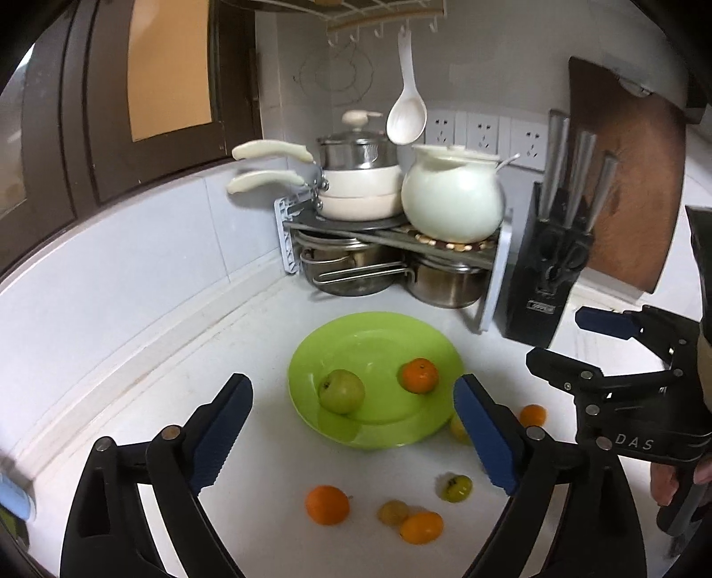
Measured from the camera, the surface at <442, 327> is 42 centimeters away.
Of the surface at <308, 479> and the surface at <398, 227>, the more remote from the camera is the surface at <398, 227>.
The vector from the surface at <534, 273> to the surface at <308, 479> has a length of 38 centimeters.
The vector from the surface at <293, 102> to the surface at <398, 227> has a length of 34 centimeters.
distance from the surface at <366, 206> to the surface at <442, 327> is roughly 23 centimeters
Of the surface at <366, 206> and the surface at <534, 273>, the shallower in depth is the surface at <534, 273>.
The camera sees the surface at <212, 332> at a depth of 43 centimeters.
